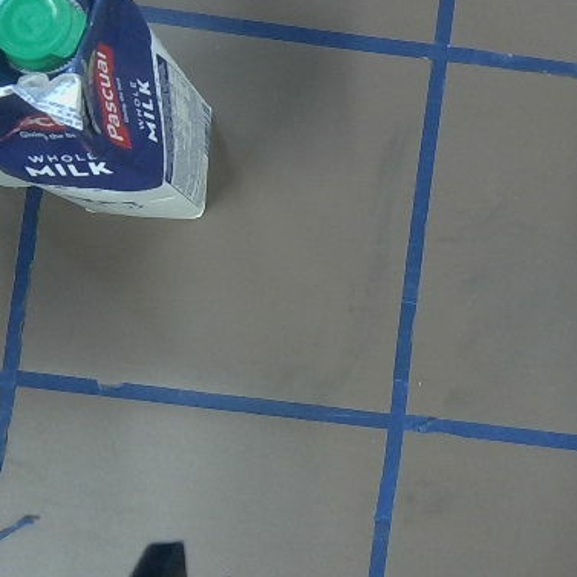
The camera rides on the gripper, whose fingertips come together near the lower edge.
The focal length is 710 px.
[request] How far off are the gripper fingertips from the milk at pixel [84, 100]?
A. 19.8 centimetres
B. 12.5 centimetres
[reply] A.
